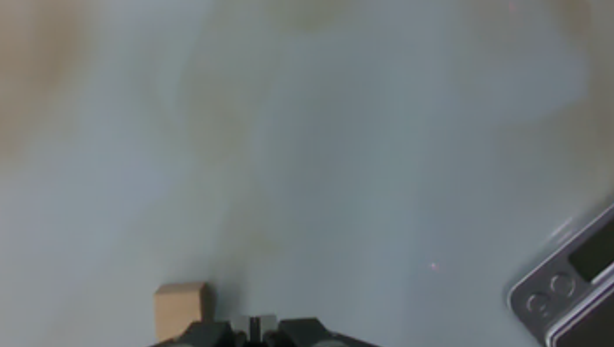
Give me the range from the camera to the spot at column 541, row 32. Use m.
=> 0.337m.
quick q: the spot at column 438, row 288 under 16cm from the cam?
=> No.
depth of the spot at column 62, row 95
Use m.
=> 0.328m.
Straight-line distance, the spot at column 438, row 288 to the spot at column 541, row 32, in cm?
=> 11.7cm.
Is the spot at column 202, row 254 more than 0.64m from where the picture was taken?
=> No.
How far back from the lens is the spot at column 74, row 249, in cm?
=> 33.5cm.
